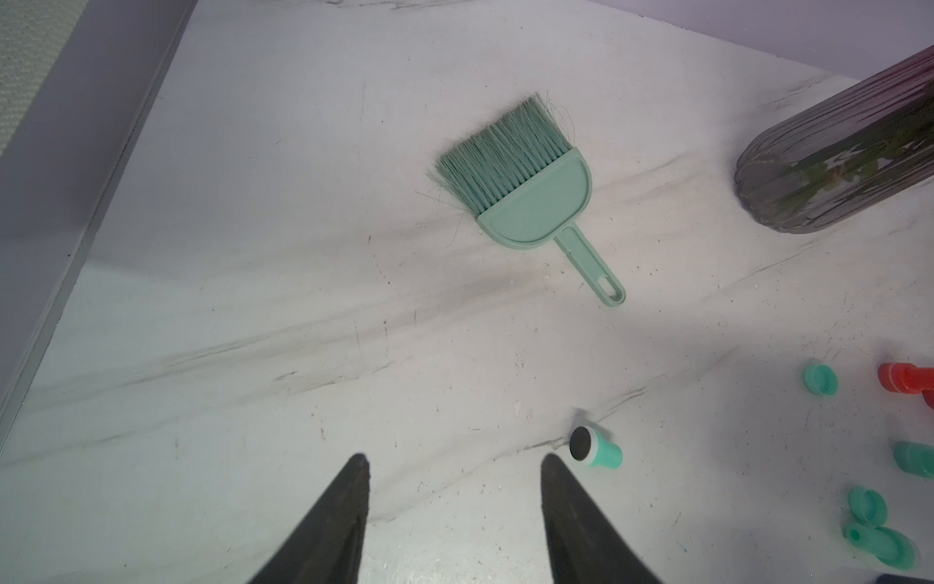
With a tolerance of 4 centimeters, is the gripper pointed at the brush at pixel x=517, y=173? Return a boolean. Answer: False
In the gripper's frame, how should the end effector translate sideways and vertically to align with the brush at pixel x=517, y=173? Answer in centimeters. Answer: Right: 5.3 centimeters, then up: 4.0 centimeters.
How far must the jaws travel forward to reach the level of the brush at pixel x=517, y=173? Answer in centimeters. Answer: 25.0 centimeters.
